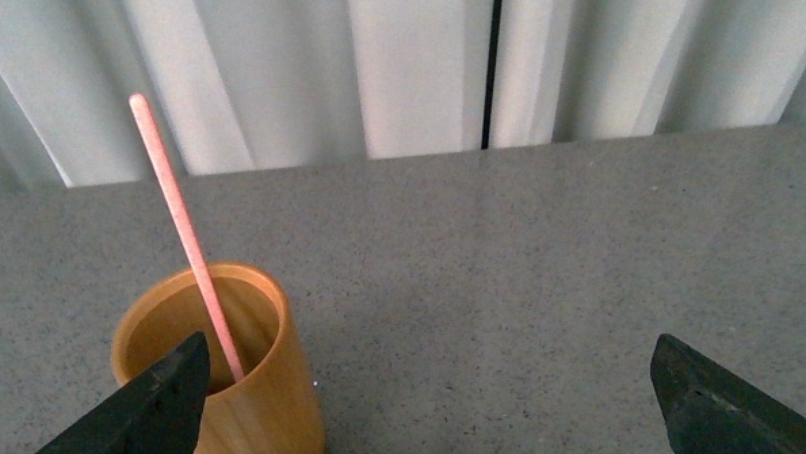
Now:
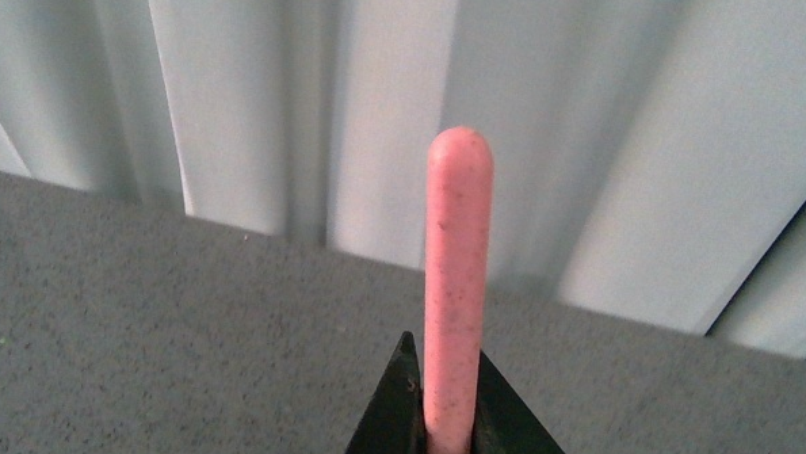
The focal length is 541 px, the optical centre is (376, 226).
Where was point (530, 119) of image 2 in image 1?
[280, 27]
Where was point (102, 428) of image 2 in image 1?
[37, 330]
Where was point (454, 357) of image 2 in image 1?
moved
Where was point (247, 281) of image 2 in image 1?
[125, 214]
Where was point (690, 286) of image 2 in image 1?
[442, 115]
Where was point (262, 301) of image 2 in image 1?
[139, 223]
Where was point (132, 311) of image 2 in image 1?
[40, 258]
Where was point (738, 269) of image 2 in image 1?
[463, 90]
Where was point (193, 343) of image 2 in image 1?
[92, 263]
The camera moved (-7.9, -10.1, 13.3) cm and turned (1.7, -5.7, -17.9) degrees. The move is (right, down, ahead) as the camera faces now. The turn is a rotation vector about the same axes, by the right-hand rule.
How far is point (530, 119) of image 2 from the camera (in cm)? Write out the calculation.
Same point in image 1: (280, 27)
Lens distortion: small
Corrected for the turn = (280, 27) rotated by (-1.7, 5.7, 17.9) degrees = (396, 35)
Parallax in x = 396 - 530 = -134 px
Pixels from centre = 396 - 376 = 20 px
Depth = (focal length * move right - pixels from centre * move ahead) / parallax = (541 * (-7.9) - 20 * 13.3) / (-134) = (-4273.9 - 266) / (-134) = -4539.9 / (-134) = 33.9 cm
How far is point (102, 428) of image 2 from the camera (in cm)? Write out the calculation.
Same point in image 1: (37, 330)
Lens distortion: small
Corrected for the turn = (37, 330) rotated by (-1.7, 5.7, 17.9) degrees = (89, 244)
Parallax in y = 244 - 428 = -184 px
Pixels from centre = 244 - 226 = 18 px
Depth = (focal length * move down - pixels from centre * move ahead) / parallax = (541 * (-10.1) - 18 * 13.3) / (-184) = (-5464.1 - 239.4) / (-184) = -5703.5 / (-184) = 31.0 cm
